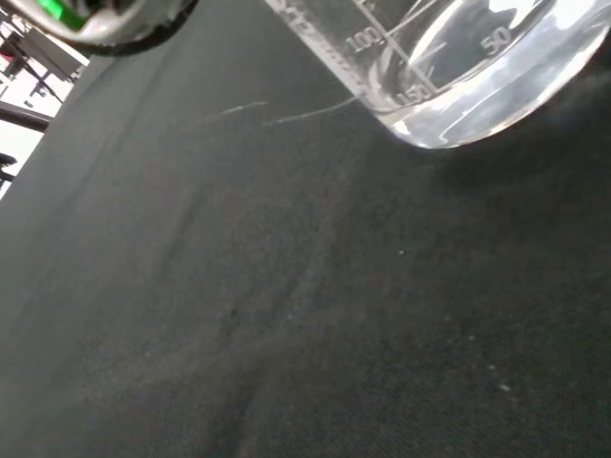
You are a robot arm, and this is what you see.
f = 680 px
- Which is closer to the camera if you compare the spot at (349, 159) and the spot at (77, 353)?
= spot at (349, 159)
- How much further from the camera does the spot at (55, 226) appear to be than the spot at (118, 355)? I need it in mm. No need to be exact. Leave out the unit.
= 181
- What distance separates the spot at (131, 165) from the camera? I need it in mm. No need to be exact. Leave out the unit.
= 376
- Estimate the camera's range to the spot at (471, 248). I need it in mm. No need to be exact. Leave out the unit.
= 143
- Judging from the image, how far is the spot at (349, 159) from the spot at (471, 248)? I need it in mm. No need to be exact. Leave out the unit.
= 68
- How far away does the spot at (74, 346) sit from the point where this was shot? I need it in mm. No need to be exact. Leave out the unit.
= 276
- Now find how far the spot at (74, 346) is from the spot at (131, 165). I need it in mm. No need to be exact. Leave out the unit.
= 131
